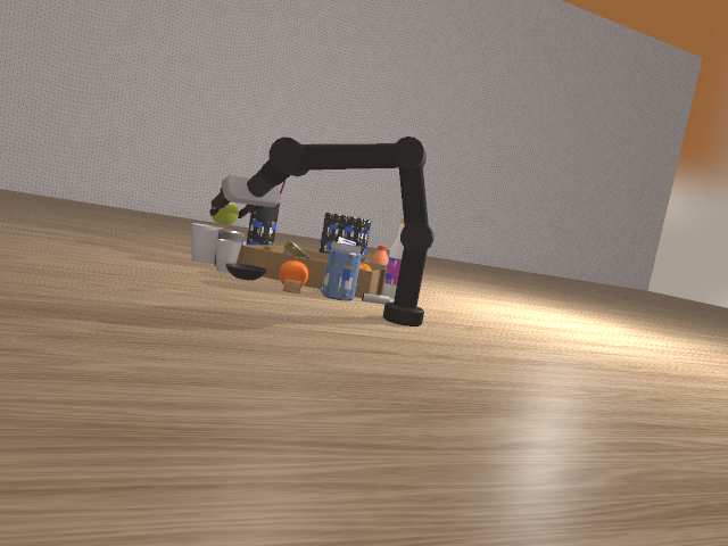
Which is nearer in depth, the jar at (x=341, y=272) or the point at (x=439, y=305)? the jar at (x=341, y=272)
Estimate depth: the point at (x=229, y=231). approx. 1.42m
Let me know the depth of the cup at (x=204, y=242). approx. 1.45m
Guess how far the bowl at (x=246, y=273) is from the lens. approx. 1.26m
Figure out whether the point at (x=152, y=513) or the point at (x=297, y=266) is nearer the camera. the point at (x=152, y=513)
